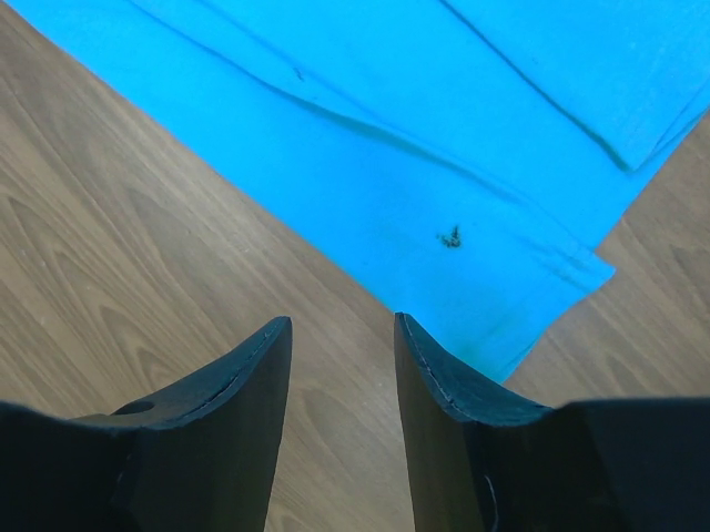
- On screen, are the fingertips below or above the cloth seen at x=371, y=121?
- Below
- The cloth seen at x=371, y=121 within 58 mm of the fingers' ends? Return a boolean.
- False
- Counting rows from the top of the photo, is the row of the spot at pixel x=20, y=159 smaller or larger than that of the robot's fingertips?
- Smaller
